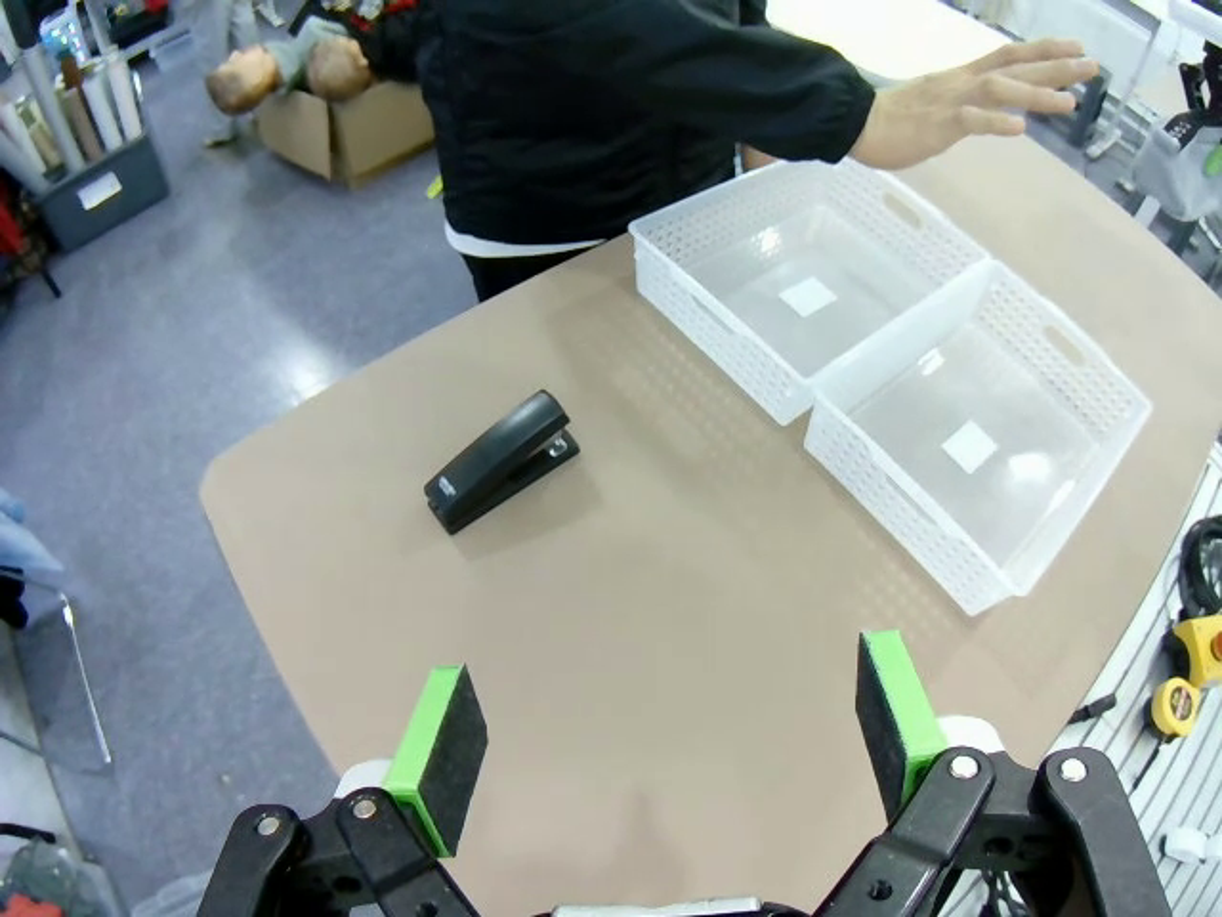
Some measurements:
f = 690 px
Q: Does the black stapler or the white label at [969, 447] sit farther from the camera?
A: white label
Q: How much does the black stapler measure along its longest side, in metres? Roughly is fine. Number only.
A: 0.11
